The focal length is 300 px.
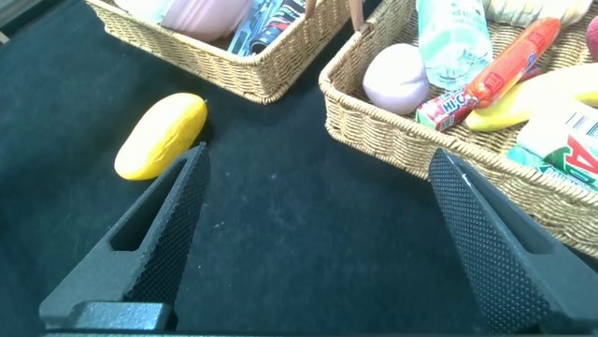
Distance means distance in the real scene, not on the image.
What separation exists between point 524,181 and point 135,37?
517 mm

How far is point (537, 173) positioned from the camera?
0.202 m

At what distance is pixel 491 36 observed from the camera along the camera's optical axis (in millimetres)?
352

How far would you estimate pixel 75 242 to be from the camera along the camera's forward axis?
0.320m

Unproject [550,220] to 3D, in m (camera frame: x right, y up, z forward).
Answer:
(0.190, -0.037, 0.225)

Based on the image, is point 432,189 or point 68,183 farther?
point 68,183

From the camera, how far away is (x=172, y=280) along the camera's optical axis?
0.091 meters

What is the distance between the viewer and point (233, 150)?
34.3 cm

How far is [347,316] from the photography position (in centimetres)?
23.7

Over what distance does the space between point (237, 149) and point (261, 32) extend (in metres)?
0.145

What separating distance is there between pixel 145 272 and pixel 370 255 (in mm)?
213

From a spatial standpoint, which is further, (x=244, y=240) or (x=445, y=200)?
(x=244, y=240)

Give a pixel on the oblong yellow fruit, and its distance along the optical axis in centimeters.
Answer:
[161, 136], 31.9 centimeters

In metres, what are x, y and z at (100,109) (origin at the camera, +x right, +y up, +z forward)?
(-0.275, 0.086, 0.421)

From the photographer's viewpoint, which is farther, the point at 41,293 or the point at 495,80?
the point at 41,293

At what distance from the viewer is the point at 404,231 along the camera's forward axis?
262 mm

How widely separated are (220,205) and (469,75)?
278 mm

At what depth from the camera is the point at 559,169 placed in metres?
0.242
